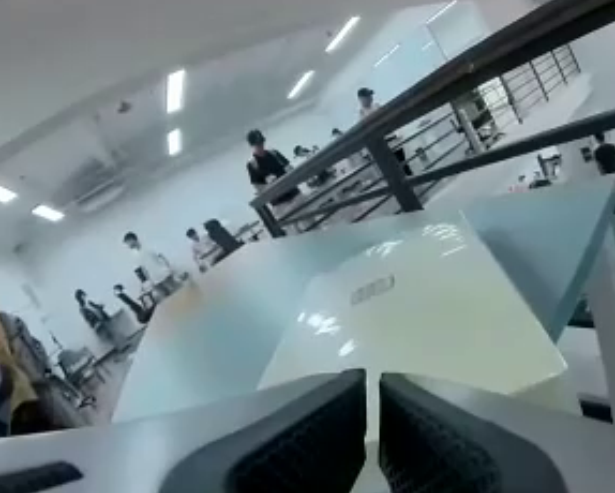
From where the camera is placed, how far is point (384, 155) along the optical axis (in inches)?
34.83

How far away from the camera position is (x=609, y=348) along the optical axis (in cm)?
34.8

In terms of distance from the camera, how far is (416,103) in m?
0.679

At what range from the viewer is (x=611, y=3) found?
25.9cm

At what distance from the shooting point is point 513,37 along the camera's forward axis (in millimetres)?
416

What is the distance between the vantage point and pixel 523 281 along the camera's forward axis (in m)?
0.295

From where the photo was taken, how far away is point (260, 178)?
128.77 inches
